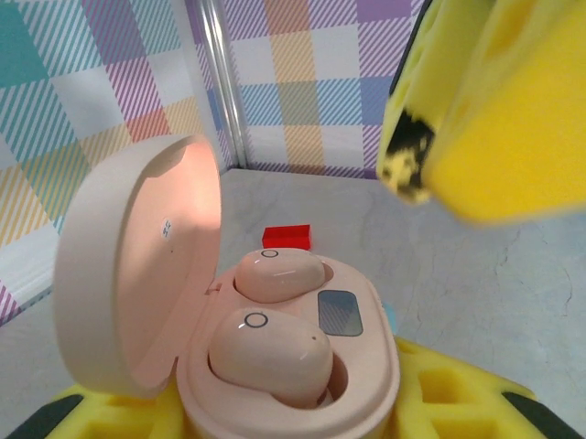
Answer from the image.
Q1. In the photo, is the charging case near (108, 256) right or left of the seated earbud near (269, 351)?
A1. left

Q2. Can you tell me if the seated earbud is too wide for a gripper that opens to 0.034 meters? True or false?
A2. false

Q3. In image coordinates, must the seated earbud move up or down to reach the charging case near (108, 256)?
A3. up

